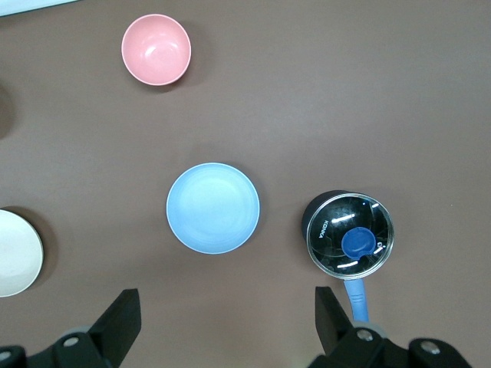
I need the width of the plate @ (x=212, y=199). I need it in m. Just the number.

0.200

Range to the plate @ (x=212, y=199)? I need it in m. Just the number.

0.654

